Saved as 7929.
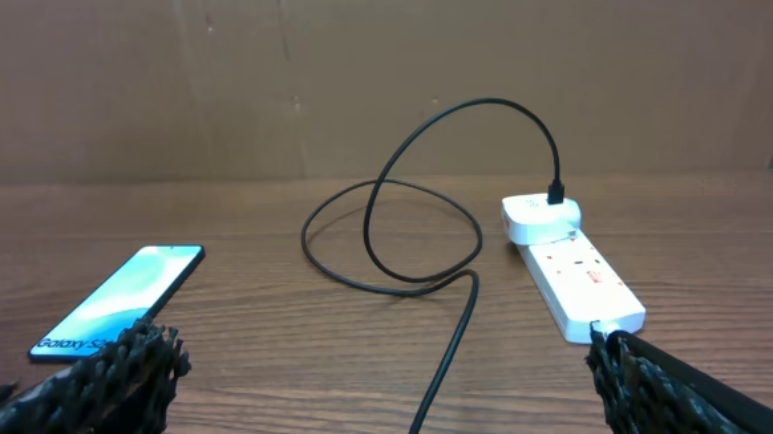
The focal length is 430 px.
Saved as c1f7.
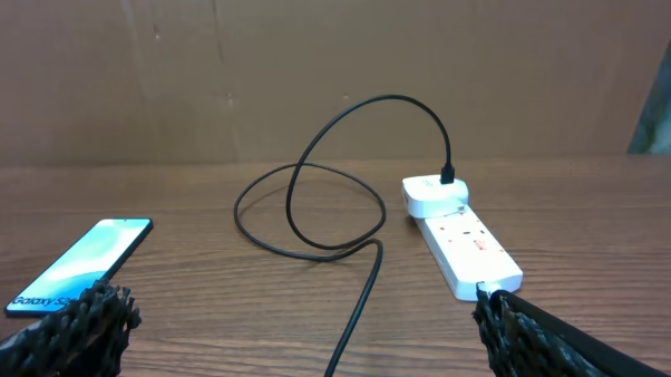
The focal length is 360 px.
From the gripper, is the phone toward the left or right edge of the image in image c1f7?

left

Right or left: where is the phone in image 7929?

left

